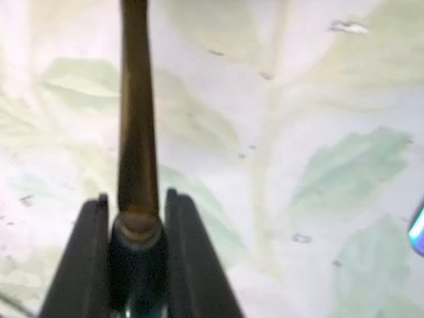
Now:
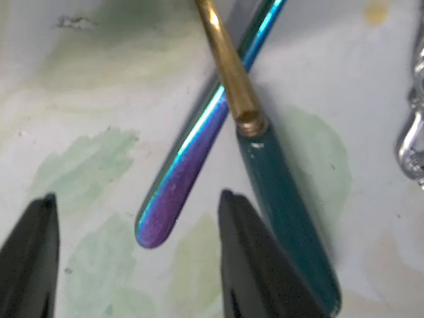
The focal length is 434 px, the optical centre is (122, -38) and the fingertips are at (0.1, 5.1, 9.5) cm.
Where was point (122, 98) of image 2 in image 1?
[395, 99]
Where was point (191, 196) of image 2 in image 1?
out of view
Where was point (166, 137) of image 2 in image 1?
out of view
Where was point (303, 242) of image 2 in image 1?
out of view
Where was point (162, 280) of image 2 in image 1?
out of view
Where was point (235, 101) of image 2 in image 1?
out of view
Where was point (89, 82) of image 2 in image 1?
[361, 81]
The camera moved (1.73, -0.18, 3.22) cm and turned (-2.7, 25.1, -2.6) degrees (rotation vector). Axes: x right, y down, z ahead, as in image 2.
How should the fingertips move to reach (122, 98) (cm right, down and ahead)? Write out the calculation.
Match in image 1: (395, 99)
Lens distortion: small
Corrected for the turn = (395, 99) rotated by (2.7, -25.1, 2.6) degrees = (169, 65)
Parallax in x = 169 − 122 = 47 px
Pixels from centre = 169 − 122 = 47 px
Depth = (focal length × move right − pixels from centre × move ahead) / parallax = (434 × 1.73 − 47 × 3.22) / 47 = (750.82 − 151.34) / 47 = 599.48 / 47 = 12.8 cm
Right of the camera ≈ 0.0 cm
Down from the camera ≈ 3.7 cm
From the fingertips = (right, down, depth) − fingertips = (0.0, 3.7, 12.8) − (0.1, 5.1, 9.5) = (-0.1, -1.4, 3.3) cm
Would the fingertips close on that exact spot? no
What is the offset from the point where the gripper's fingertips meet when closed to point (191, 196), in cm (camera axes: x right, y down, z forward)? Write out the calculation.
Match in image 1: out of view, so can't triangulate
Depth by eye ≈ 13.6 cm
Right of the camera ≈ 2.2 cm
Down from the camera ≈ 6.8 cm
From the fingertips = (right, down, depth) − fingertips = (2.2, 6.8, 13.6) − (0.1, 5.1, 9.5) = (2.1, 1.7, 4.1) cm
Would the fingertips close on that exact spot? no
